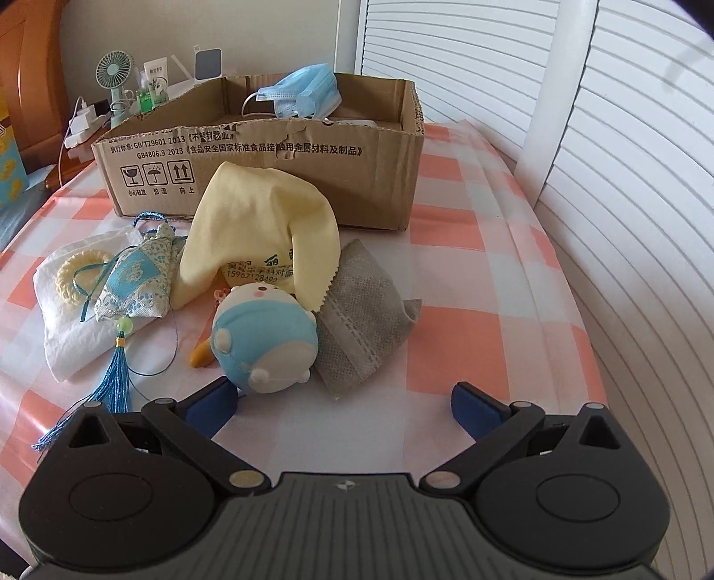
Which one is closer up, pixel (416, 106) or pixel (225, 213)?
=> pixel (225, 213)
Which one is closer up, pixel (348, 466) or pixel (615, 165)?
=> pixel (348, 466)
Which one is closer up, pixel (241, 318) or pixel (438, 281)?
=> pixel (241, 318)
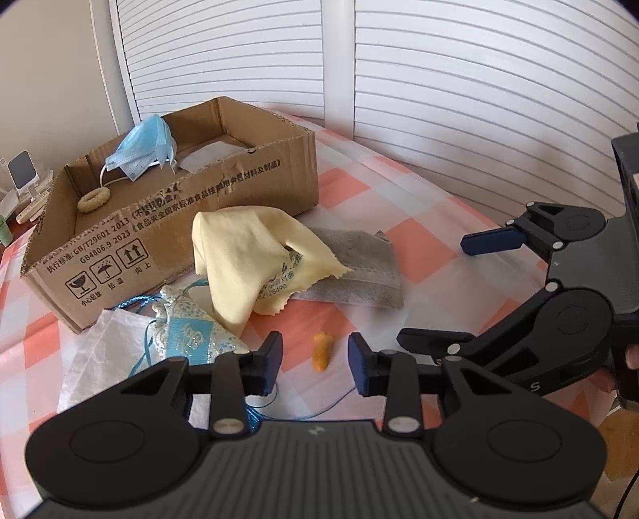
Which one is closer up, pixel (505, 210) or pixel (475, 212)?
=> pixel (475, 212)
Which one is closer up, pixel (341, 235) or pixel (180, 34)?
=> pixel (341, 235)
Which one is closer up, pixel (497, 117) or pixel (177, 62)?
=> pixel (497, 117)
